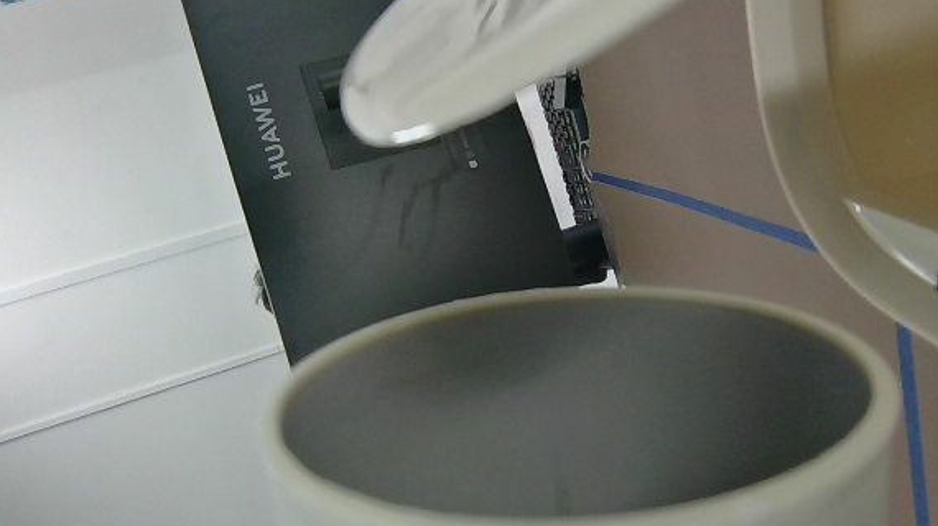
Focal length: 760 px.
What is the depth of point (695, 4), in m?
0.485
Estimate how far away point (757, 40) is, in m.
0.189
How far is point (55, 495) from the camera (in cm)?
253.8
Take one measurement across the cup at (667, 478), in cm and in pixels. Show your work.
Physical span: about 8.4 cm
Endpoints: (269, 478), (887, 478)
Apparent span = 887 - 269 = 618 px
